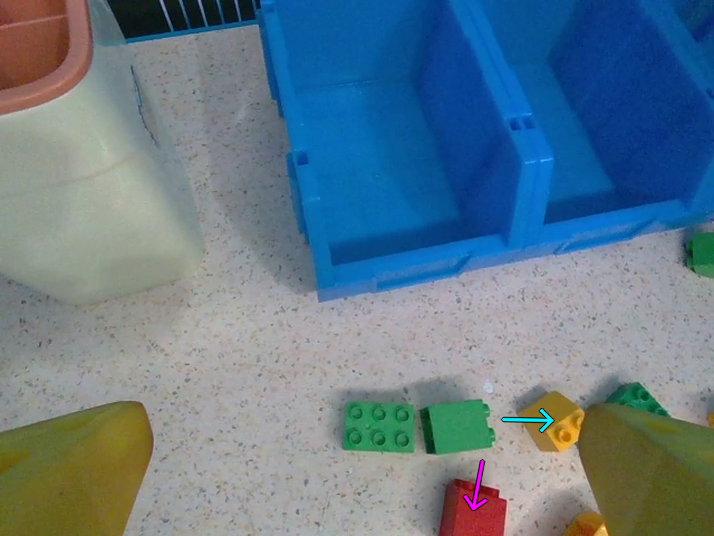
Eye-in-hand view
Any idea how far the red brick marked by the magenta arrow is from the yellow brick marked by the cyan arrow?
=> approximately 0.082 m
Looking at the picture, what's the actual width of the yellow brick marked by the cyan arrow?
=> approximately 0.039 m
